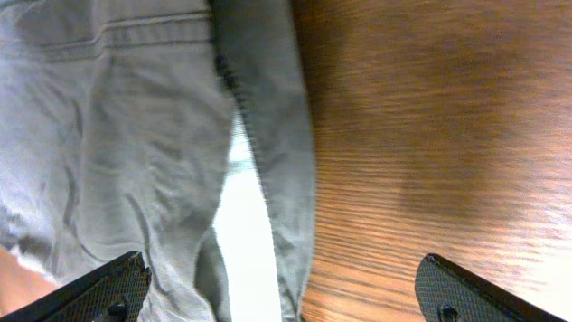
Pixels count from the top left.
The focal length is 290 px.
The surface at (380, 82) appears at a camera distance of 110 mm.
The surface at (357, 135) sits 121 mm from the camera.
The distance from the camera to the surface at (344, 212) comes out to 133 mm.
From the lens, the surface at (292, 157) is about 139 mm away.
The surface at (244, 19) appears at a camera distance of 132 mm.
The photo places the surface at (562, 191) at a depth of 91 mm.
The distance from the camera to the surface at (472, 146) comes out to 100 mm.
The estimated distance from the surface at (562, 191) to the surface at (344, 212) is 74 mm.
